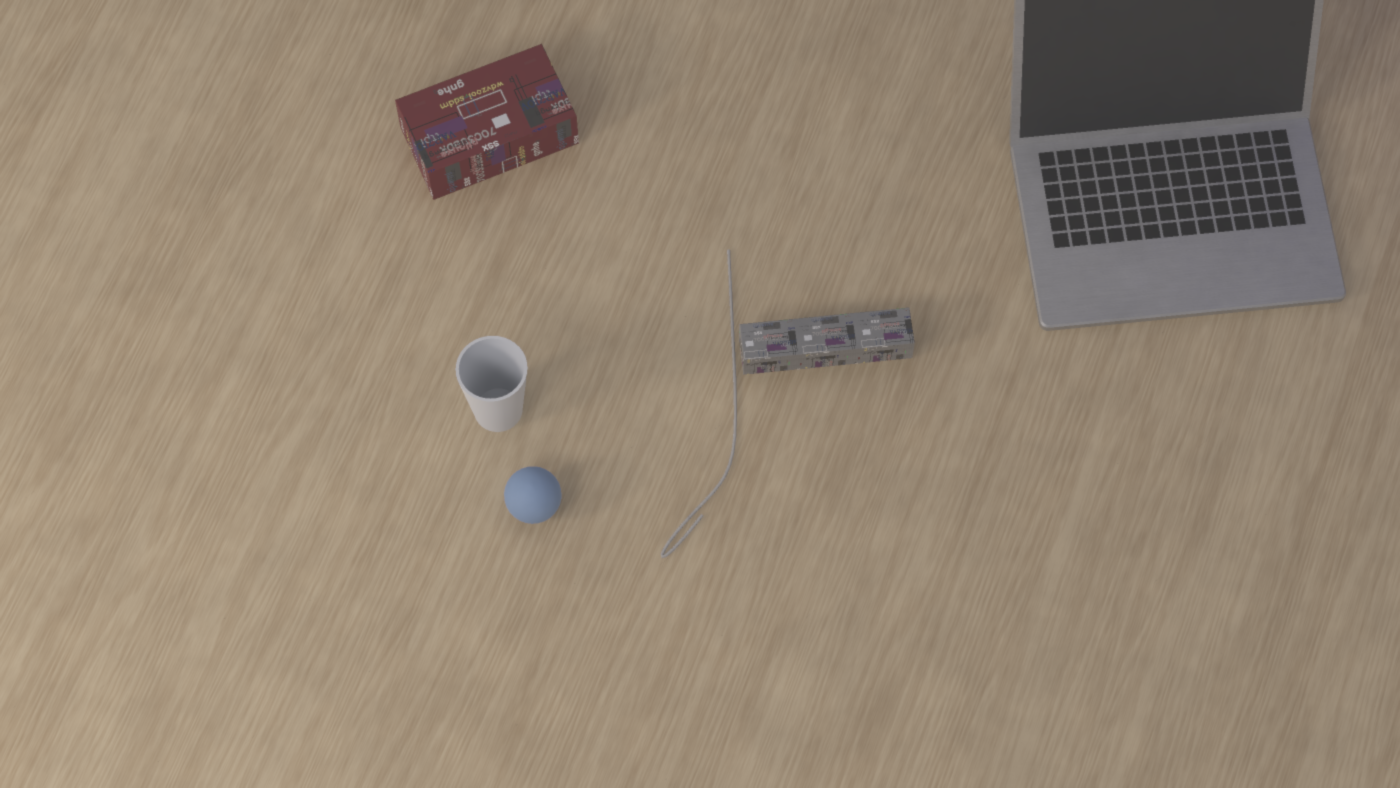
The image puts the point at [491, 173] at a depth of three hundred three centimetres.
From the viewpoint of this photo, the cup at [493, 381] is two hundred ninety-two centimetres away.
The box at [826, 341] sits two hundred ninety-two centimetres from the camera.
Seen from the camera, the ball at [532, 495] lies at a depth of two hundred eighty-four centimetres.
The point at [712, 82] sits three hundred eight centimetres from the camera.
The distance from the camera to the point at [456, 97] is three hundred centimetres.
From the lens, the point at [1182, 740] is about two hundred eighty centimetres away.
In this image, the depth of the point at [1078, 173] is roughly three hundred two centimetres.
